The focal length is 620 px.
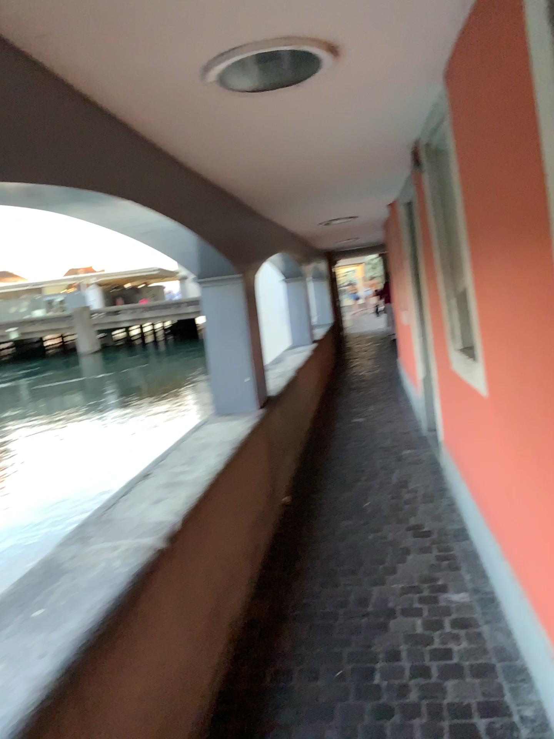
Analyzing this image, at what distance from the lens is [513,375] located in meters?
1.71

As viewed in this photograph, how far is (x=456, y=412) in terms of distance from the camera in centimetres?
281

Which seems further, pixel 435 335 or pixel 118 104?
pixel 435 335

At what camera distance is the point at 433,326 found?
3.16 meters

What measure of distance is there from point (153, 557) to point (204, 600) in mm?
539

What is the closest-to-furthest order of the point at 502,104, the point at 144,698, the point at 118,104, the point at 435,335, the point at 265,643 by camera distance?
the point at 502,104 → the point at 144,698 → the point at 118,104 → the point at 265,643 → the point at 435,335

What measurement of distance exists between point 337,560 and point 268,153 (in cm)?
200

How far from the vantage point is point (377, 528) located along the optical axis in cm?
342

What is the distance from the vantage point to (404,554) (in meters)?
3.07

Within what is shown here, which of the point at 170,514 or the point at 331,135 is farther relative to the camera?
the point at 331,135

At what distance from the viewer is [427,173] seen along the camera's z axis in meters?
2.57

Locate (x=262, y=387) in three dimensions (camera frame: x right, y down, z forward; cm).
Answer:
(-9, 18, 445)

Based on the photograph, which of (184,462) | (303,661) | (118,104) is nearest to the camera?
(118,104)

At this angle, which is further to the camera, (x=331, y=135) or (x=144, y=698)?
(x=331, y=135)

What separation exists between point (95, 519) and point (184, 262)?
5.05ft

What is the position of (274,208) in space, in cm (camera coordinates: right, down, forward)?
(-1, -109, 438)

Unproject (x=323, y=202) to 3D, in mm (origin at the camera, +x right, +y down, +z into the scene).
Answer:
(341, -1144, 4422)

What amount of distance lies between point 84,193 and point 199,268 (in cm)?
156

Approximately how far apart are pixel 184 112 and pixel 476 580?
2195 mm

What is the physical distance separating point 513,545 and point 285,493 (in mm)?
2312

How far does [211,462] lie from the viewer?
2.88 metres

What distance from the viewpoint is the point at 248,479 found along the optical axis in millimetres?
3357

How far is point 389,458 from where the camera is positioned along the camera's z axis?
462 centimetres
